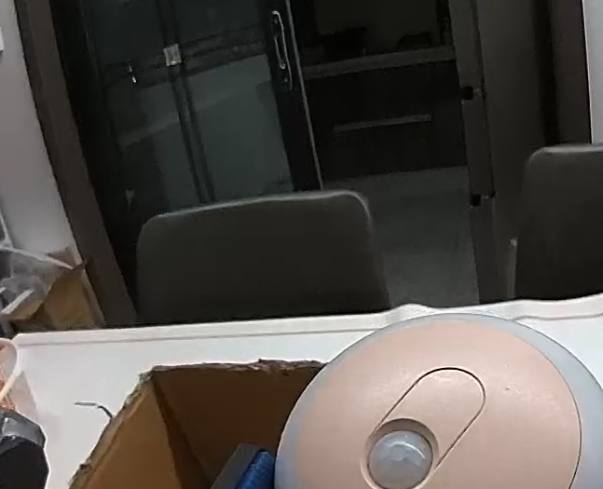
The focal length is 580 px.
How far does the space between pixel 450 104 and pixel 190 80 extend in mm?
1934

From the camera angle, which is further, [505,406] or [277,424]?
[277,424]

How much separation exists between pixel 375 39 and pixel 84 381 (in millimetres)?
2952

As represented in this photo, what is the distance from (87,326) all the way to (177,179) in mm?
581

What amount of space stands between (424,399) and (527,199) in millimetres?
697

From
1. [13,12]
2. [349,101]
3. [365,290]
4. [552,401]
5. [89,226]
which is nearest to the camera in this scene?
[552,401]

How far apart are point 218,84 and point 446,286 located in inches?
44.07

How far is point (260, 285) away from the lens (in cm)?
74.6

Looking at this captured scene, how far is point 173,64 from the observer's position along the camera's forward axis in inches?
62.61

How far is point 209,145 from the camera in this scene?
1.667 m

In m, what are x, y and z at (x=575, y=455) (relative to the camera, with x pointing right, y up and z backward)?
(0.044, -0.035, -0.081)

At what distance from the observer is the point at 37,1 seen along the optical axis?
5.074 ft

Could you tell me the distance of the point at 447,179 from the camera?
3.207m

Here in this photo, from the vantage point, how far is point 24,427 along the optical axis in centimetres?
15.5

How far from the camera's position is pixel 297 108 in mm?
1510

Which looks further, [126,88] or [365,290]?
[126,88]

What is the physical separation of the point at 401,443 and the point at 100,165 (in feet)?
6.074

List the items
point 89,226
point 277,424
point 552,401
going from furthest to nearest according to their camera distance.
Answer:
point 89,226 → point 277,424 → point 552,401

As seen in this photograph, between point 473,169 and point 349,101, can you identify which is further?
point 349,101

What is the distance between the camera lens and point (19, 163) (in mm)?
1754

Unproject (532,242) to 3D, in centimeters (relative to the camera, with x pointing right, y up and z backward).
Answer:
(30.8, 0.5, -72.6)

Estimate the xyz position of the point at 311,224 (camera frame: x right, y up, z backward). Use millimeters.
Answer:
(12, 25, -720)

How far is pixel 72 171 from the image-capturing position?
174.0 cm
